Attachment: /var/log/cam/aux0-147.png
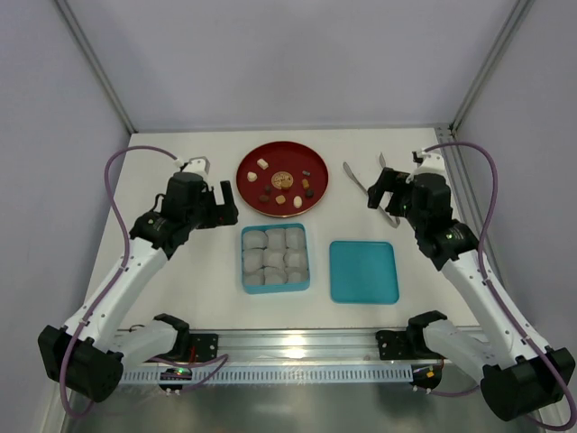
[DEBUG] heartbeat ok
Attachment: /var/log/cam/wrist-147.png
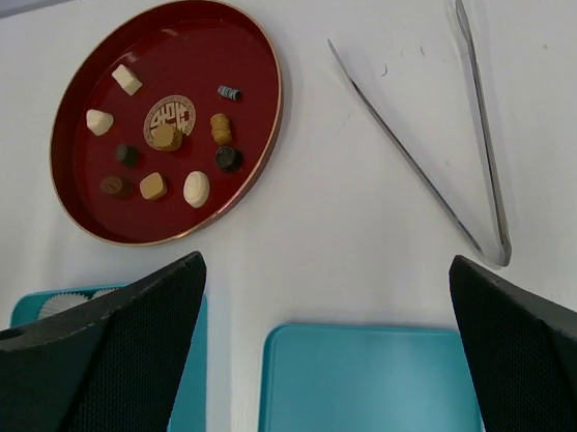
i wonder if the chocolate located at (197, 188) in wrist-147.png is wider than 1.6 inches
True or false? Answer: false
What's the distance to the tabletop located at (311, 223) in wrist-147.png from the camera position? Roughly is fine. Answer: 15 inches
